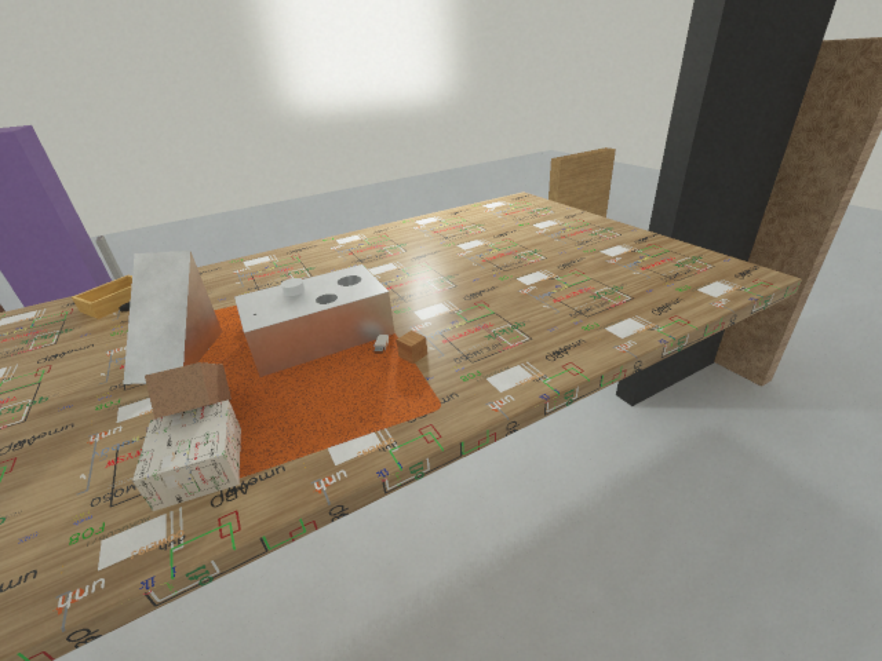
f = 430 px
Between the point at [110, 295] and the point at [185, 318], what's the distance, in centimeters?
28.7
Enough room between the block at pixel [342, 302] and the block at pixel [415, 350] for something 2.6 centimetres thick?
Yes
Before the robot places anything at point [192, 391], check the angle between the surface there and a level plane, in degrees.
54
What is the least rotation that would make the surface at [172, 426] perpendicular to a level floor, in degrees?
90
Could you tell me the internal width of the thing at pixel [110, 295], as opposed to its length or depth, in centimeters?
5.6
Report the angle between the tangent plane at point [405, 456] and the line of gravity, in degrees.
89
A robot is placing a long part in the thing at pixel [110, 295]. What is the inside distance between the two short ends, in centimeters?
9.1
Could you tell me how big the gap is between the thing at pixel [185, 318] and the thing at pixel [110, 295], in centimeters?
17.9
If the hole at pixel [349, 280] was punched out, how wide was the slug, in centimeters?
3.7
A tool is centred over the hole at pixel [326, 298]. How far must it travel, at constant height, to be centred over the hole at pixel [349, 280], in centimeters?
6.1
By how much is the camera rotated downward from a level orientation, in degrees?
32
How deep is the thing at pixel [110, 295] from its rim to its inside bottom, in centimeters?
2.5
